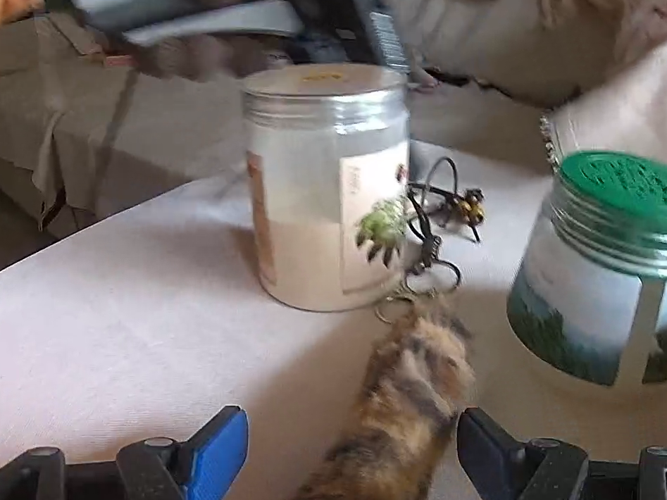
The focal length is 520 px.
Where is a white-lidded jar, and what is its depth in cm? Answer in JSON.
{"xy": [329, 130], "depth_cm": 19.6}
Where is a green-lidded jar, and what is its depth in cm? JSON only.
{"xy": [611, 289], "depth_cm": 15.8}
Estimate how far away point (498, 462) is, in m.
0.099
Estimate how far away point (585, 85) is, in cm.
81.1
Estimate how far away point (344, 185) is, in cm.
20.9
